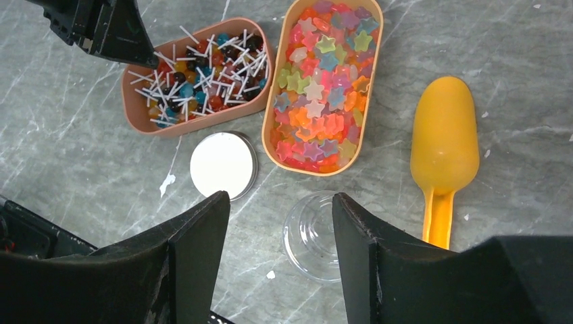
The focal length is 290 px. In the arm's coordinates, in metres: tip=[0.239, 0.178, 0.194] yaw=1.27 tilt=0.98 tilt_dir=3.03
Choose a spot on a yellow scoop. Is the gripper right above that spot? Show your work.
Yellow scoop: pixel (444, 161)
Where the gripper would land: (333, 191)
Offset right in the picture ≈ 0.107 m
Offset up in the picture ≈ 0.028 m
Picture right, in the arm's axes = (cos(yaw), sin(yaw)) = (cos(1.27), sin(1.27)) = (0.296, 0.955)
Picture up, in the arm's axes = (-sin(yaw), cos(yaw)) = (-0.955, 0.296)
Move = offset right × picture right + offset up × picture up = 0.107 × (0.296, 0.955) + 0.028 × (-0.955, 0.296) = (0.005, 0.110) m
Goal = tip + move = (0.239, 0.178) + (0.005, 0.110) = (0.244, 0.288) m
Distance to move = √(0.005² + 0.110²) = 0.110 m
Lined up (within 0.02 m)? 0.110 ≥ 0.02, so no
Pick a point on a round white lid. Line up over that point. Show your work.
Round white lid: pixel (223, 161)
Where the gripper would land: (333, 191)
Offset right in the picture ≈ -0.127 m
Offset up in the picture ≈ 0.035 m
Picture right, in the arm's axes = (cos(yaw), sin(yaw)) = (cos(1.27), sin(1.27)) = (0.296, 0.955)
Picture up, in the arm's axes = (-sin(yaw), cos(yaw)) = (-0.955, 0.296)
Move = offset right × picture right + offset up × picture up = -0.127 × (0.296, 0.955) + 0.035 × (-0.955, 0.296) = (-0.071, -0.111) m
Goal = tip + move = (0.239, 0.178) + (-0.071, -0.111) = (0.168, 0.067) m
Distance to move = √((-0.071)² + (-0.111)²) = 0.132 m
Already lined up (within 0.02 m)? 0.132 ≥ 0.02, so no
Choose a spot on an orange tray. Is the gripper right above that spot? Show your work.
Orange tray: pixel (233, 25)
Where the gripper would land: (333, 191)
Offset right in the picture ≈ -0.103 m
Offset up in the picture ≈ 0.188 m
Picture right, in the arm's axes = (cos(yaw), sin(yaw)) = (cos(1.27), sin(1.27)) = (0.296, 0.955)
Picture up, in the arm's axes = (-sin(yaw), cos(yaw)) = (-0.955, 0.296)
Move = offset right × picture right + offset up × picture up = -0.103 × (0.296, 0.955) + 0.188 × (-0.955, 0.296) = (-0.210, -0.043) m
Goal = tip + move = (0.239, 0.178) + (-0.210, -0.043) = (0.029, 0.135) m
Distance to move = √((-0.210)² + (-0.043)²) = 0.214 m
Lined up (within 0.02 m)? 0.214 ≥ 0.02, so no
